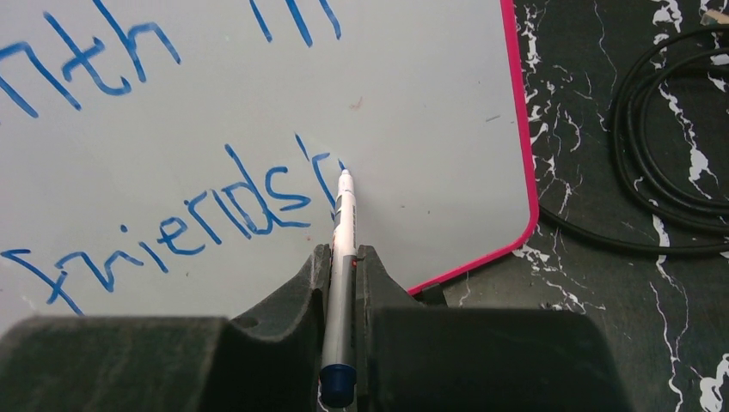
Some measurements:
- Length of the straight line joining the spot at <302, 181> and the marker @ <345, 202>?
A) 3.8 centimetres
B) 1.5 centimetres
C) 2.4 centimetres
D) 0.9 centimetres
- A
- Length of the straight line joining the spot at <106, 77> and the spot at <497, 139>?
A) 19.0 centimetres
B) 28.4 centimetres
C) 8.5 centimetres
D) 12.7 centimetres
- A
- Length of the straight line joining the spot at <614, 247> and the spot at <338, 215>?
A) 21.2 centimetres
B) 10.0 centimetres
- A
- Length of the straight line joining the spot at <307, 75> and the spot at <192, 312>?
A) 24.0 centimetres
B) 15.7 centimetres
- B
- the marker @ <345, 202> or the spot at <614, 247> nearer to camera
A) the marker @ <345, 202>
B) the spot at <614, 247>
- A
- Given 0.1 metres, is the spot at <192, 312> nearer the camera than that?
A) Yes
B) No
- B
